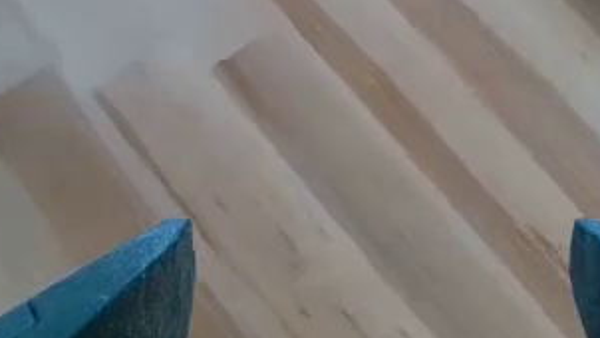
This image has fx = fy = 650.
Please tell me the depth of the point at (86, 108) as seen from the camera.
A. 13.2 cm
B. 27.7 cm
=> B. 27.7 cm
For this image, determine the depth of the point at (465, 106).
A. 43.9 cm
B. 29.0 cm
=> B. 29.0 cm
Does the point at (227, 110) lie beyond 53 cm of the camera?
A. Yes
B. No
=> B. No
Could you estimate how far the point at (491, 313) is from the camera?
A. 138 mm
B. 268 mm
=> B. 268 mm
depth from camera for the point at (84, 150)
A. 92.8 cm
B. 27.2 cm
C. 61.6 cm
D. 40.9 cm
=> B. 27.2 cm
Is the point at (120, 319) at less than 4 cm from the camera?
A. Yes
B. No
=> B. No
